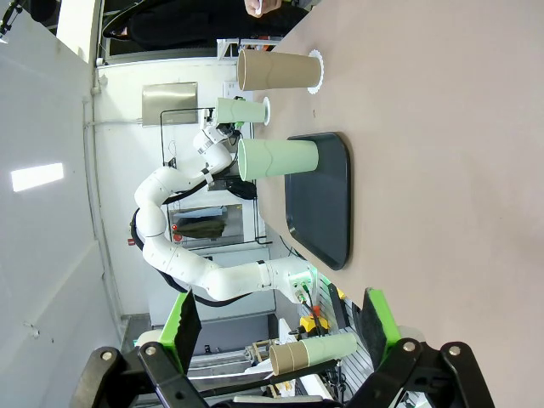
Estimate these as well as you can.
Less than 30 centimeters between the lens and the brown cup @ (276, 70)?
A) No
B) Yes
A)
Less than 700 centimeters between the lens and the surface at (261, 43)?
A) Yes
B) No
A)
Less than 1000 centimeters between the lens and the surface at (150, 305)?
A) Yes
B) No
A)
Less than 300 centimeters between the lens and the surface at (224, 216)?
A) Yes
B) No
B)
